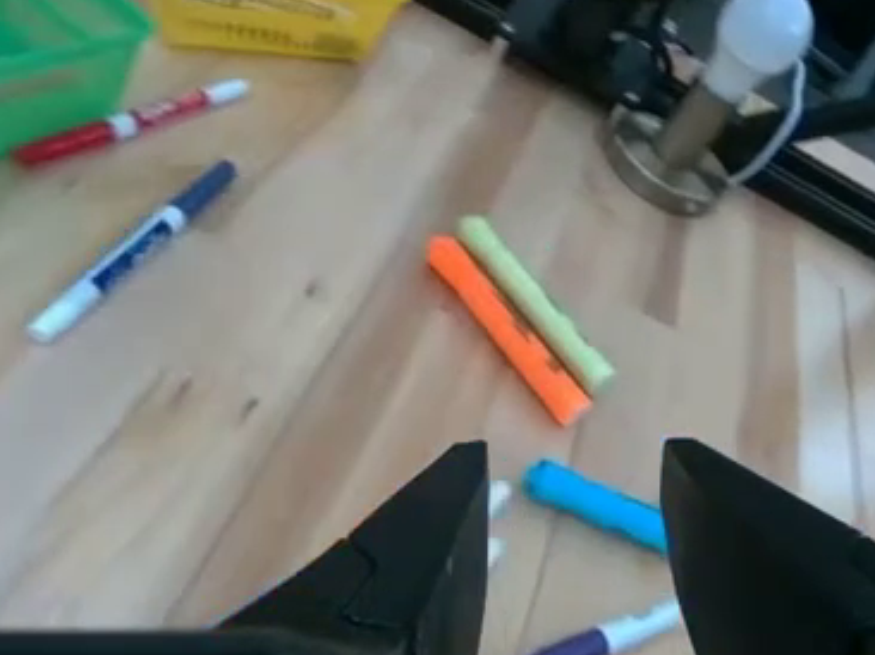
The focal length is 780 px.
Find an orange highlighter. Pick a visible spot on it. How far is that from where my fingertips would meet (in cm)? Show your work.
Where the fingertips would meet: at (583, 479), depth ≈ 11.0 cm
Orange highlighter: at (515, 338), depth ≈ 39.0 cm
Ahead = object depth - fingertip depth = 39.0 - 11.0 = 28.0 cm
Right of the fingertips ≈ -0.8 cm
Down from the fingertips ≈ -2.2 cm
Straight-line distance = √(ahead² + right² + down²) = √(28.0² + (-0.8)² + (-2.2)²) = 28.1 cm
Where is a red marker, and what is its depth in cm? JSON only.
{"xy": [115, 130], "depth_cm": 37.4}
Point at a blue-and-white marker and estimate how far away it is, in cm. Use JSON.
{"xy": [163, 225], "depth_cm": 35.1}
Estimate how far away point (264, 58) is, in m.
0.474
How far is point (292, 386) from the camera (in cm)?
33.4
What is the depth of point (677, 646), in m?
0.330
